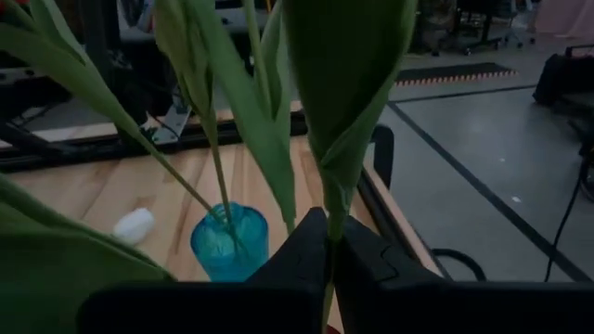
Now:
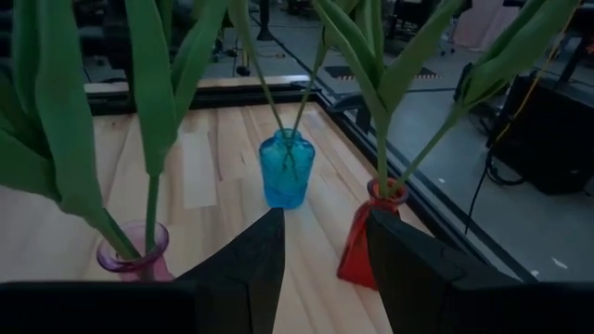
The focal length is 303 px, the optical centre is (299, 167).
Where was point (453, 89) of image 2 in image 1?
[532, 87]
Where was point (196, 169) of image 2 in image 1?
[155, 234]
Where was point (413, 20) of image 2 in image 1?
[482, 11]
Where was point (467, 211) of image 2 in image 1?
[551, 240]
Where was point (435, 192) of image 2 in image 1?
[508, 214]
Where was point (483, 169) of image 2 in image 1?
[574, 184]
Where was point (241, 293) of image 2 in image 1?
on the gripper
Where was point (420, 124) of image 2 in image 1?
[489, 131]
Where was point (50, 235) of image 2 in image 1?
out of view
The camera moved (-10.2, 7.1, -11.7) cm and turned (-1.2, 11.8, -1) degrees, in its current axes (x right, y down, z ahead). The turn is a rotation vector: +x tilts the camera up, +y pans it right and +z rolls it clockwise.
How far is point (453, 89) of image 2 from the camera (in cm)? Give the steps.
In image 1: (532, 87)
Lens distortion: small
With the camera's turn undone = (532, 87) rotated by (1.2, -11.8, 1) degrees = (447, 93)
Disparity in x = 447 - 453 = -6 px, too small to triangulate
Depth ≈ 324.8 cm
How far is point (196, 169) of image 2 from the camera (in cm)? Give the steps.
In image 1: (155, 234)
Lens distortion: small
With the camera's turn undone = (155, 234) rotated by (1.2, -11.8, 1) degrees = (68, 232)
Disparity in x = 68 - 196 = -128 px
Pixels from centre = 68 - 299 = -231 px
Depth = (focal length · move right - pixels from centre · move ahead) / disparity = (303 · (-10.2) - (-231) · (-11.7)) / (-128) = (-3090.6 - 2702.7) / (-128) = -5793.3 / (-128) = 45.3 cm
